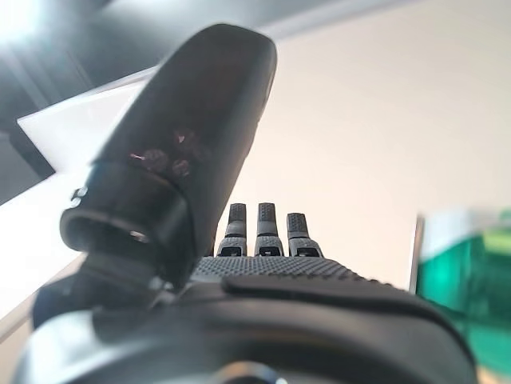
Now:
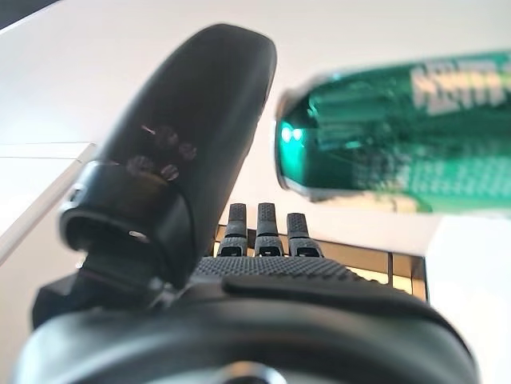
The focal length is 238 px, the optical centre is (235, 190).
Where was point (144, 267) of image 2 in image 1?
on the gripper
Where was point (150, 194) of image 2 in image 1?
on the gripper
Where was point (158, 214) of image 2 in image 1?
on the gripper
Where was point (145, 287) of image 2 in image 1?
on the gripper
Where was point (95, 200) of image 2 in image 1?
on the gripper
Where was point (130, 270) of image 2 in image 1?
on the gripper
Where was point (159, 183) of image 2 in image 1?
on the gripper
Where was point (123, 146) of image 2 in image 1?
on the gripper
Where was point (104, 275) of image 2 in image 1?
on the gripper
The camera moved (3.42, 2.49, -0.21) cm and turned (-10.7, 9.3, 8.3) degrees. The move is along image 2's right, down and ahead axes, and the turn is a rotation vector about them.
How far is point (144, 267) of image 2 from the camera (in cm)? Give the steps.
In image 1: it moves with the camera, so can't triangulate
Estimated depth ≈ 5.1 cm
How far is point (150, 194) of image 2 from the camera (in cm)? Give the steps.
In image 1: it moves with the camera, so can't triangulate
Estimated depth ≈ 5.0 cm
